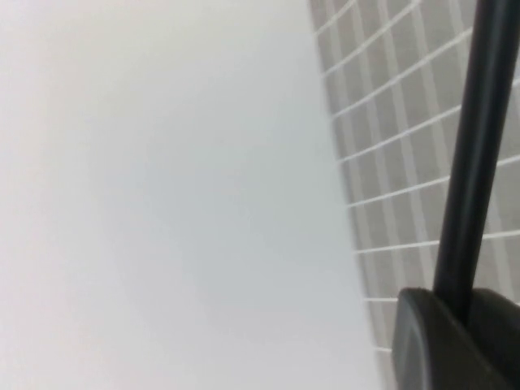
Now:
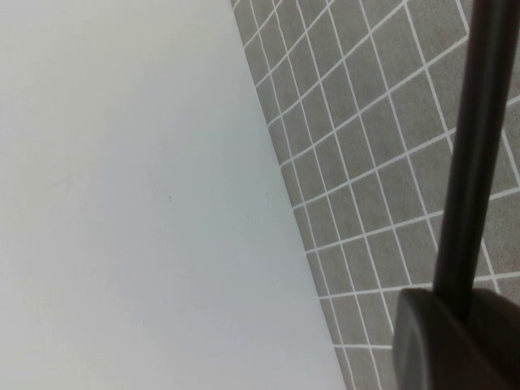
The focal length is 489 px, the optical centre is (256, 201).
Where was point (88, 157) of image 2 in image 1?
[143, 90]
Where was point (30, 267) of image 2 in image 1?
[85, 192]
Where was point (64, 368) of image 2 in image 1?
[113, 290]
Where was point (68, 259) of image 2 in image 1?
[121, 188]
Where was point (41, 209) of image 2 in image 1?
[98, 137]
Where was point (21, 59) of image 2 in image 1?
out of view
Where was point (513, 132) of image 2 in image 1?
out of view
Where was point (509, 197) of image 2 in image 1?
out of view
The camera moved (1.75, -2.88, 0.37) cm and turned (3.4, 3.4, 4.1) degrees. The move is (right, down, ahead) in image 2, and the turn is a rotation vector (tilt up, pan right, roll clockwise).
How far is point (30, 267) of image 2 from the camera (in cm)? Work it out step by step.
Match in image 1: (85, 192)
Lens distortion: small
Corrected for the turn = (85, 192) rotated by (-3.4, -3.4, -4.1) degrees = (52, 235)
Disparity in y = 235 - 267 = -32 px
Pixels from centre = 235 - 201 = 34 px
Depth = (focal length * move down - pixels from centre * move ahead) / disparity = (489 * (-2.88) - 34 * 0.37) / (-32) = (-1408.32 - 12.58) / (-32) = -1420.9 / (-32) = 44.4 cm
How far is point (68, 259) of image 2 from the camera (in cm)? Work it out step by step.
Match in image 1: (121, 188)
Lens distortion: small
Corrected for the turn = (121, 188) rotated by (-3.4, -3.4, -4.1) degrees = (90, 228)
Disparity in y = 228 - 259 = -31 px
Pixels from centre = 228 - 201 = 27 px
Depth = (focal length * move down - pixels from centre * move ahead) / disparity = (489 * (-2.88) - 27 * 0.37) / (-31) = (-1408.32 - 9.99) / (-31) = -1418.31 / (-31) = 45.8 cm
